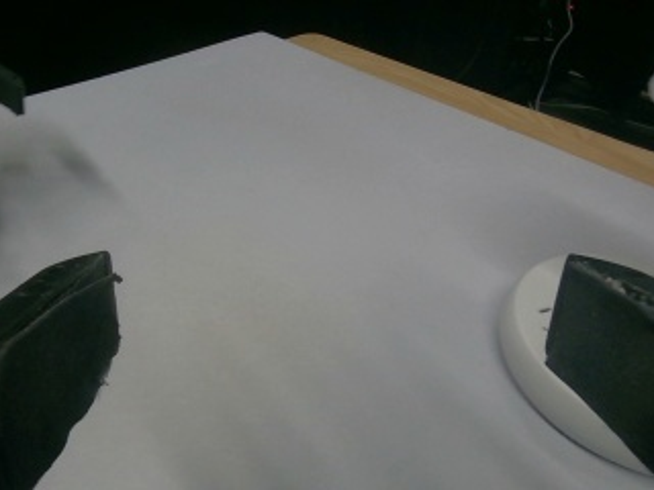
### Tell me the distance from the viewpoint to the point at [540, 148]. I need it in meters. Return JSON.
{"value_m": 0.411}

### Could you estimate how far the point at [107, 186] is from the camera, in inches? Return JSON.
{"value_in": 14.0}

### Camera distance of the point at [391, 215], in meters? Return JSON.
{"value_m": 0.336}

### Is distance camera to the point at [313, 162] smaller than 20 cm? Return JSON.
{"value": false}

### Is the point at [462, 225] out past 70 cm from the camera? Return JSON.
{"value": false}

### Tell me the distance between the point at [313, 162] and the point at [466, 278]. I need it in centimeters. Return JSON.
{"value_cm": 16.8}

